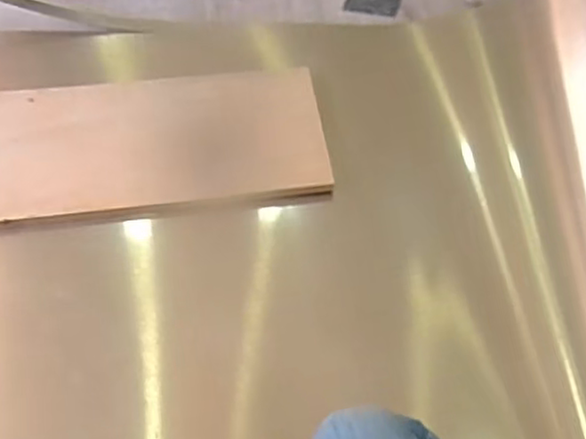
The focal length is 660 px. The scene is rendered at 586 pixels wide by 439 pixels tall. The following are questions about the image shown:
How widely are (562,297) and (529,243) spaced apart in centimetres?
7.3

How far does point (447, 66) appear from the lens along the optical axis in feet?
2.960

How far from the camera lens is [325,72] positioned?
998 millimetres

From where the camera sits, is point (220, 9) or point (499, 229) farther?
point (220, 9)

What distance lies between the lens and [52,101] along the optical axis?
104.8 cm

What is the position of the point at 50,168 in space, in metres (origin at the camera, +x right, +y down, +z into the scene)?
(-0.355, -0.074, 0.996)

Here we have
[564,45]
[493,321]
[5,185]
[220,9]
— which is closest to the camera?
[493,321]

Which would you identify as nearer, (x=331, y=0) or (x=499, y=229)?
(x=499, y=229)

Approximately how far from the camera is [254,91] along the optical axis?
1057 mm

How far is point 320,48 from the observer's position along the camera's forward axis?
0.990 meters

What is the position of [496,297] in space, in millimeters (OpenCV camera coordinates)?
(240, 91, 766)

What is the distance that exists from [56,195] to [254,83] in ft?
1.126

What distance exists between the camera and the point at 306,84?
103.7 centimetres

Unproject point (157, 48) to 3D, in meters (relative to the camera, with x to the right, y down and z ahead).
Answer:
(-0.244, -0.310, 1.237)

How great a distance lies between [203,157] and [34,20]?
1.479 ft

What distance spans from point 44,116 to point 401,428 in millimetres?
728

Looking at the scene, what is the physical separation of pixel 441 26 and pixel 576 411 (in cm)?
53.1

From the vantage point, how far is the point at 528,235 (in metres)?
0.775

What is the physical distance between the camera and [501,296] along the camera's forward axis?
2.488 feet

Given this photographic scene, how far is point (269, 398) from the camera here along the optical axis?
4.408ft

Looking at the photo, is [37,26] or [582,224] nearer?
[582,224]

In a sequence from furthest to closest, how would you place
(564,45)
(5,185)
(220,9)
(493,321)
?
(220,9) → (5,185) → (564,45) → (493,321)

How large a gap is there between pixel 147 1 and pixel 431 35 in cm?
56.3
